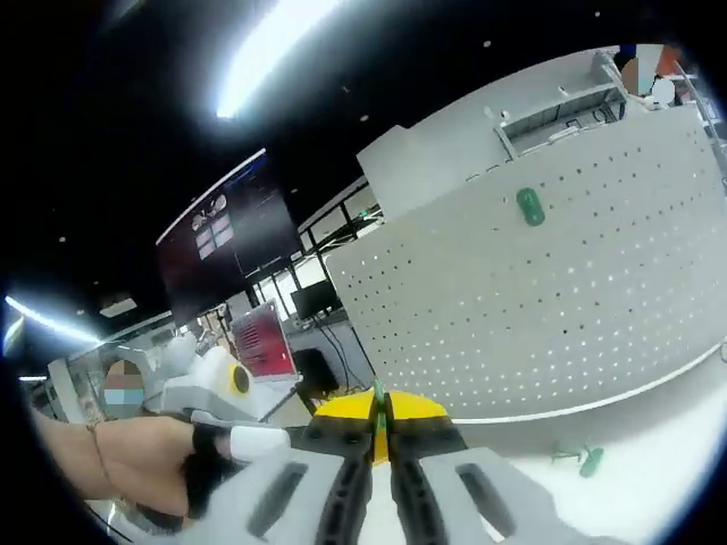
Prompt: Is pixel (369,175) farther from the camera than pixel (521,335)? Write 1 for yes and 0 for no.
Response: 1

Prompt: How far does pixel (185,362) lie from the point of view of this shot?
Response: 0.13 m

Prompt: Is pixel (323,250) more than 2 m from where the picture was taken? Write 1 for yes and 0 for no.
Response: 1

